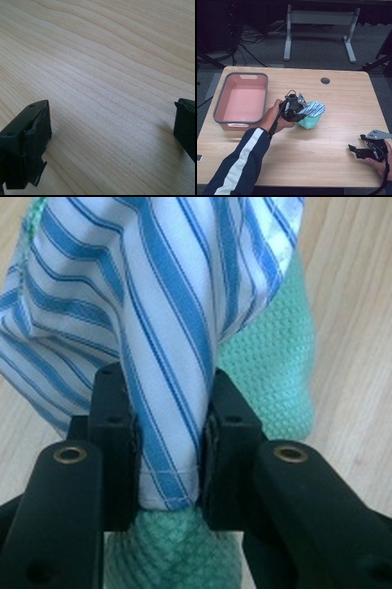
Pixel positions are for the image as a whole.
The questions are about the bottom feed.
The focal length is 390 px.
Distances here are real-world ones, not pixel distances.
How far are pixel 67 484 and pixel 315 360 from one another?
16.5cm

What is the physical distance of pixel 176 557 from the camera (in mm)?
84

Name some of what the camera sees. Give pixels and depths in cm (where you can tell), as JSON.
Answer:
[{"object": "green cloth", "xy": [271, 366]}, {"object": "striped cloth", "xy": [170, 301], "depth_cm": 8.2}]

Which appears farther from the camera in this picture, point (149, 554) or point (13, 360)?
point (13, 360)

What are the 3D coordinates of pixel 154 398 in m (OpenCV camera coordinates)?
(-0.009, 0.001, 0.084)

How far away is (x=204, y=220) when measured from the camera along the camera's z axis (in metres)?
0.082

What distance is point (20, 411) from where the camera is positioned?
7.39 inches

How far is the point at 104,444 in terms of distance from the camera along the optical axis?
0.259 ft

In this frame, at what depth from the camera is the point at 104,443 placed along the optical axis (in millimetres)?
79

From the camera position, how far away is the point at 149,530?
0.084 m

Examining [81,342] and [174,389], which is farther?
[81,342]

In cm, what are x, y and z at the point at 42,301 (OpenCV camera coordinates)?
(-4.1, -2.5, 9.9)

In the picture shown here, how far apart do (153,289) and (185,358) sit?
0.016 metres

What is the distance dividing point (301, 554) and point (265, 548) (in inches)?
0.69

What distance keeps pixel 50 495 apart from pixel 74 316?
0.057 meters

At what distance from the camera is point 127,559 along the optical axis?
8.4 cm

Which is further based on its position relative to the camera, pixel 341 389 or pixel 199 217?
pixel 341 389

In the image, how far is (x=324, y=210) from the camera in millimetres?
236
